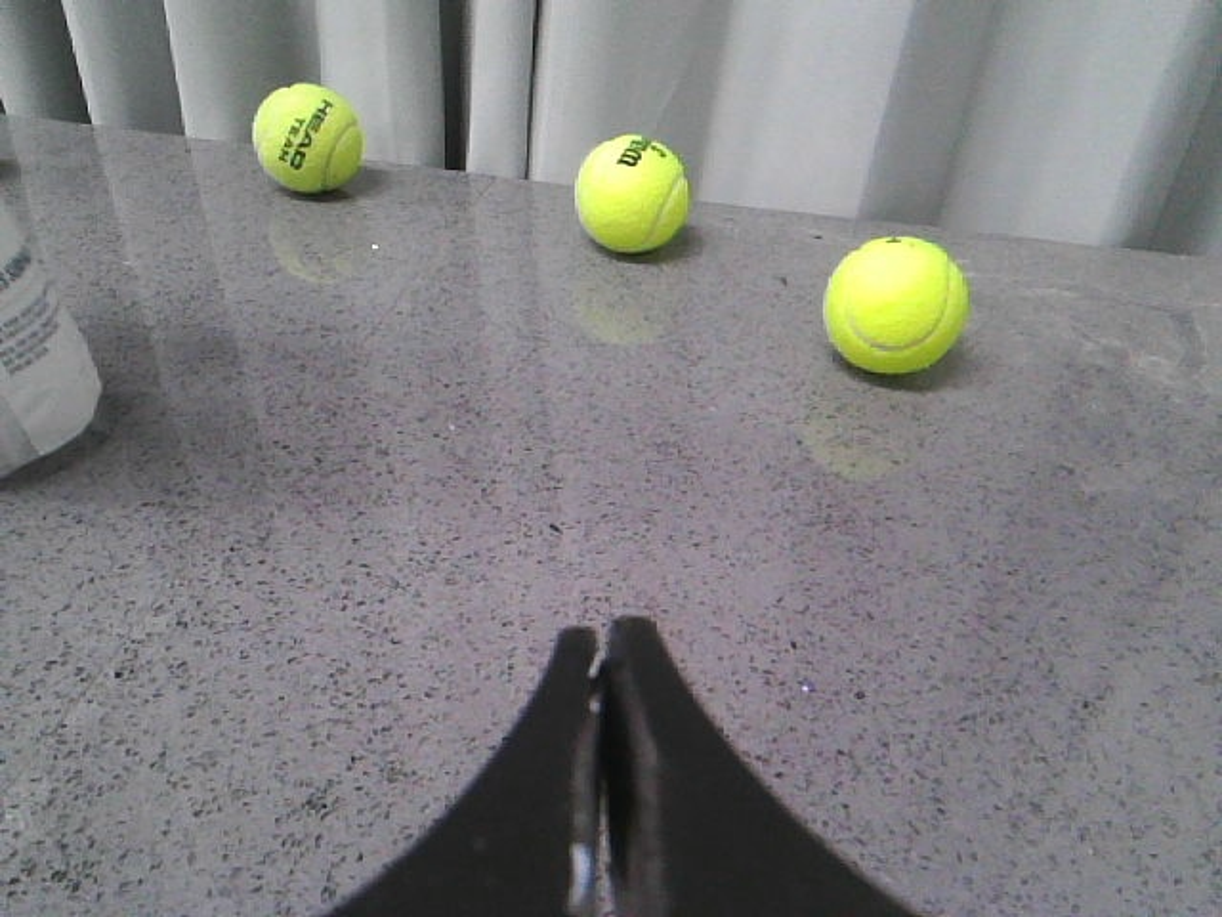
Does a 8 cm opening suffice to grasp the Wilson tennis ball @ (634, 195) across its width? Yes.
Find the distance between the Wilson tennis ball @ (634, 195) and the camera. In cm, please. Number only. 54
